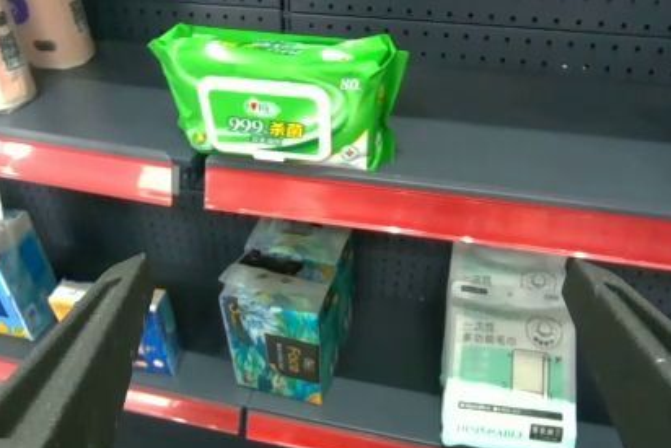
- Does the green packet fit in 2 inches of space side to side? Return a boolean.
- False
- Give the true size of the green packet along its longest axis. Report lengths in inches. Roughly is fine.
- around 7 inches
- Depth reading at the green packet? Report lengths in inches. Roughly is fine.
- I'd say 17 inches.
